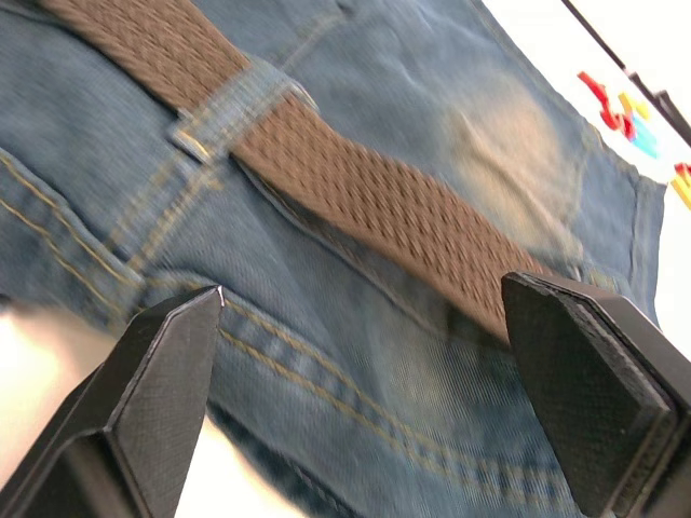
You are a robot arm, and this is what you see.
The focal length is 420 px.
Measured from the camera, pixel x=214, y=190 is 12.8 cm away.
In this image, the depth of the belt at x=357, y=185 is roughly 14.8 cm.
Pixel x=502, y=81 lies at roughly 29.8 cm from the camera.
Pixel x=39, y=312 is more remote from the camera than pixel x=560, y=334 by 3.5 cm.
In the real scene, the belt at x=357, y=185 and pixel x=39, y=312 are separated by 10.1 cm, point to point.
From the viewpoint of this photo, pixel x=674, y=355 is 6.1 cm away.
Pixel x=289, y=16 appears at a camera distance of 20.3 cm.
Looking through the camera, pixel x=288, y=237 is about 13.9 cm away.
